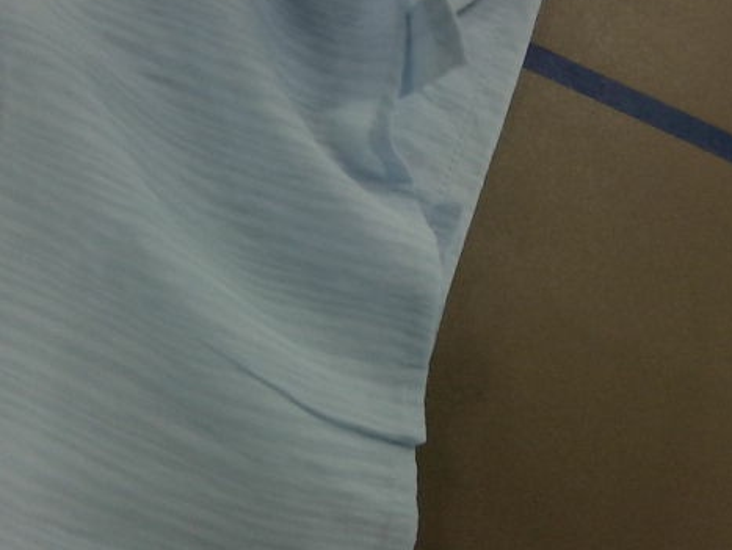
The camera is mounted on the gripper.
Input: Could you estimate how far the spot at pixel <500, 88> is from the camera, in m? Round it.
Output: About 0.24 meters
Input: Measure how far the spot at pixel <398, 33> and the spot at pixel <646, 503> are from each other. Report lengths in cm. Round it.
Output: About 17 centimeters
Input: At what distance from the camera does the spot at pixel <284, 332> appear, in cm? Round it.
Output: About 22 centimeters
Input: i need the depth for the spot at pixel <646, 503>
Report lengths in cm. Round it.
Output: About 23 centimeters
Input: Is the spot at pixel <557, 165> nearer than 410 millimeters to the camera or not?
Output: Yes
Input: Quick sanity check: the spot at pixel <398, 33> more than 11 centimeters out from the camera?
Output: Yes
